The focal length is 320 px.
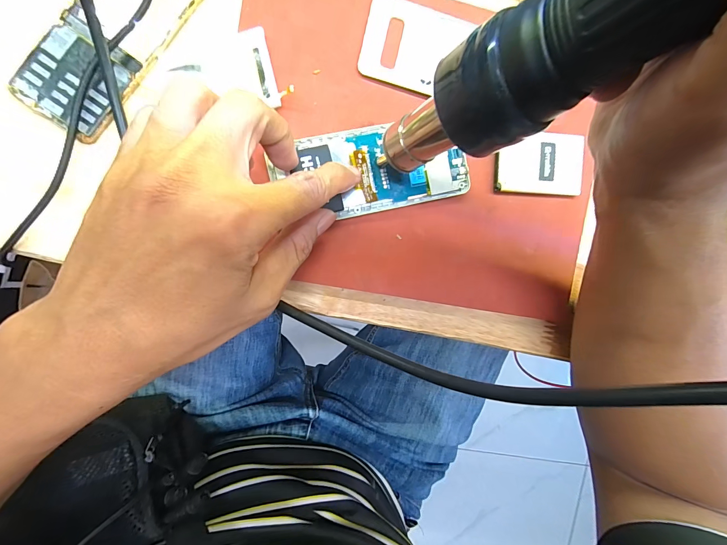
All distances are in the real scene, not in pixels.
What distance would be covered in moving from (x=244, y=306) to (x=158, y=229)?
0.146 feet

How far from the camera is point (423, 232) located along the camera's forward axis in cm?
20.7

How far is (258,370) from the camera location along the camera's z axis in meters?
0.379

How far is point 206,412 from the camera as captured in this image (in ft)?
1.090

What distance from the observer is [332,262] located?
20.2cm

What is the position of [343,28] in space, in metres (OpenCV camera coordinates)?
(-0.012, -0.149, 0.193)

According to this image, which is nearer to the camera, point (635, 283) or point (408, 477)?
point (635, 283)

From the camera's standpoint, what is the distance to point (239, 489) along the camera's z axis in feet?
0.863

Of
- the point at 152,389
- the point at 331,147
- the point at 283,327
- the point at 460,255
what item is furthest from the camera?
the point at 283,327

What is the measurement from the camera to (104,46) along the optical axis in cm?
17.0

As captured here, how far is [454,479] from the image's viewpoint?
3.687 ft

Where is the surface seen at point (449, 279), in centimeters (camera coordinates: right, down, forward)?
(5.8, 0.4, 21.3)

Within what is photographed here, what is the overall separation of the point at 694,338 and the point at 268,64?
0.861 feet

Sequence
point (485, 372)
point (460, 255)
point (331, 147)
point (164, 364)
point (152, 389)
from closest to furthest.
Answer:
1. point (164, 364)
2. point (331, 147)
3. point (460, 255)
4. point (152, 389)
5. point (485, 372)

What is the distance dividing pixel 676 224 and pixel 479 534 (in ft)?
4.575

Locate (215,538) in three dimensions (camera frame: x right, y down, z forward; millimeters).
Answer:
(-98, 177, 211)

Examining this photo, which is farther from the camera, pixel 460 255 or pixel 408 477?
pixel 408 477

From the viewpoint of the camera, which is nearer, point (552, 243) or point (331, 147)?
point (331, 147)

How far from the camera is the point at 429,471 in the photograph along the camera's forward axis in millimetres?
372

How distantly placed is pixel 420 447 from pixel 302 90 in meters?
0.370

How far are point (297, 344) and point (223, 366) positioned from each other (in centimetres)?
62.2

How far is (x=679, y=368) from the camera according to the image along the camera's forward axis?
15.8 cm

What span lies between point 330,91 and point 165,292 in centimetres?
15.3
